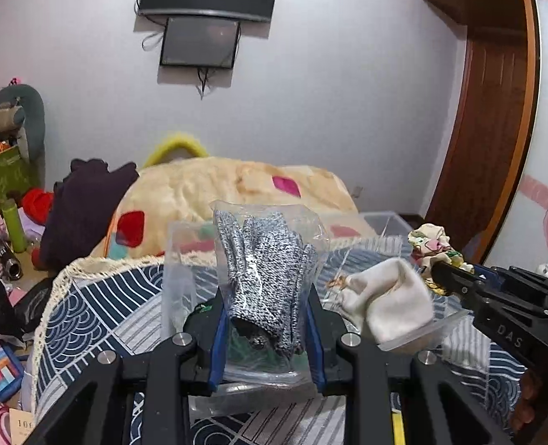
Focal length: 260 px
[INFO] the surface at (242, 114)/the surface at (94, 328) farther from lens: surface at (242, 114)
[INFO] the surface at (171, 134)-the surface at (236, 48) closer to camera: surface at (236, 48)
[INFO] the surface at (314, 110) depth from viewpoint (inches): 59.3
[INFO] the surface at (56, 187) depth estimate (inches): 25.9
